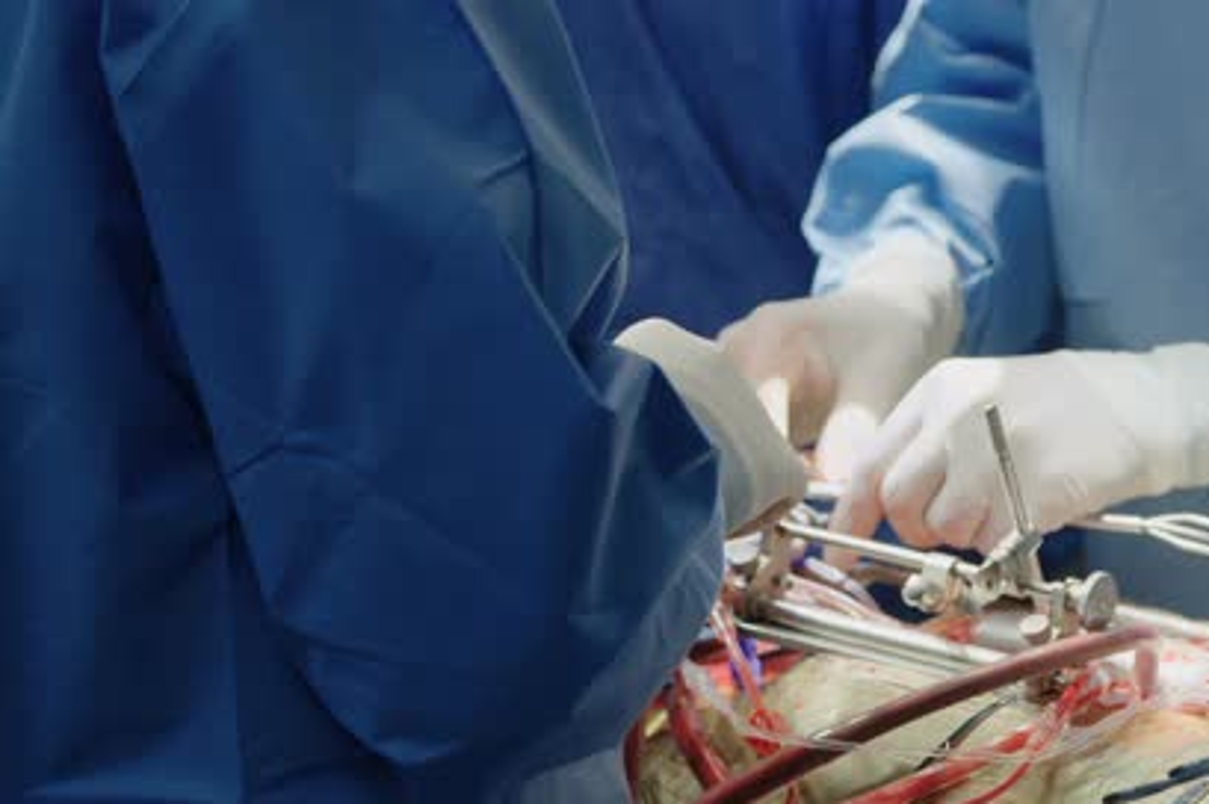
Prompt: Which is nearer to the camera, would you say: the red tubing at 873,728 or the white latex glove at 1050,441?
[A] the white latex glove
[B] the red tubing
Response: [B]

